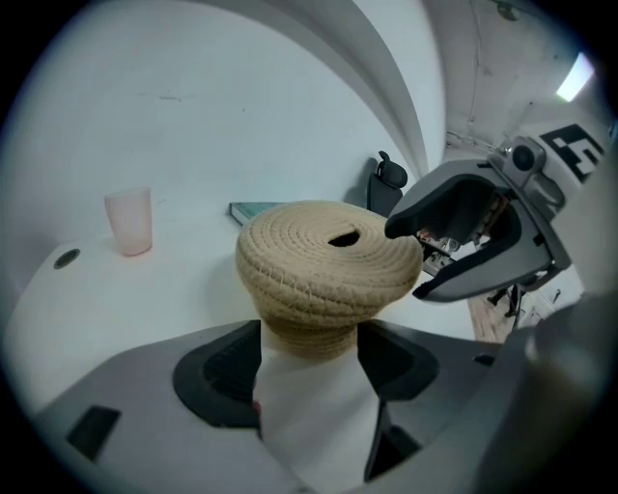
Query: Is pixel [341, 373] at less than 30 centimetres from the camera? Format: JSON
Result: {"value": true}
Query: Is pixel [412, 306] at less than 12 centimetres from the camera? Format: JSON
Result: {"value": false}
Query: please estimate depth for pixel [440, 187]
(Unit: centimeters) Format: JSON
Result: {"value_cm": 8.3}
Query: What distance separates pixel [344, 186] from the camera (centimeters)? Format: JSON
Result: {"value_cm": 70.5}
